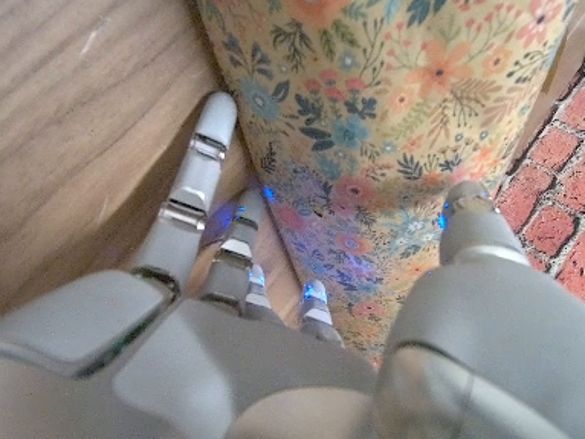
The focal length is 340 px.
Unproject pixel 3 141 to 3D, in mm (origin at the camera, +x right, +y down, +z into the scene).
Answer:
(-90, -22, 112)

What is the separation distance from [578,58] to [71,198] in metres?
0.822

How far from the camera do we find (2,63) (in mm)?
105

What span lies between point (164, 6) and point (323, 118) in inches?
2.69

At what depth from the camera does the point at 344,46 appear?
0.095 metres

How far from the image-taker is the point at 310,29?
0.312 ft

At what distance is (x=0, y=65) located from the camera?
105 mm

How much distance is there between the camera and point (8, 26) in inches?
4.04

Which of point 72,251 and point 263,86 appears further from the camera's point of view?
point 72,251

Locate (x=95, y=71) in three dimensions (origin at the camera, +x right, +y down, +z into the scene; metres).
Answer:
(-0.066, -0.046, 0.121)

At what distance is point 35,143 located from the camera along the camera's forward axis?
118 millimetres

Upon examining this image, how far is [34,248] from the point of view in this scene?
0.132 m

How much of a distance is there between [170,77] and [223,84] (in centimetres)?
2.4

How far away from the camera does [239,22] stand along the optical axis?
0.108 m

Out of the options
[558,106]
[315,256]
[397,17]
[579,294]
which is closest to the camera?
[397,17]

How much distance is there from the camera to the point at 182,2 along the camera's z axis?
12.9 cm

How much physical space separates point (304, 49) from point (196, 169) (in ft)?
0.159

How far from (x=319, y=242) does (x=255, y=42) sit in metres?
0.085

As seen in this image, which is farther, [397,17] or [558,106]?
[558,106]

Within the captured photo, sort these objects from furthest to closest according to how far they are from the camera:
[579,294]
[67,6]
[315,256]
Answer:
[579,294]
[315,256]
[67,6]

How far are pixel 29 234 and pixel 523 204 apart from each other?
27.11 inches

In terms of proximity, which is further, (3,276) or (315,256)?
(315,256)

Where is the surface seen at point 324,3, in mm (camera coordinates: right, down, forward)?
(8, -50, 89)
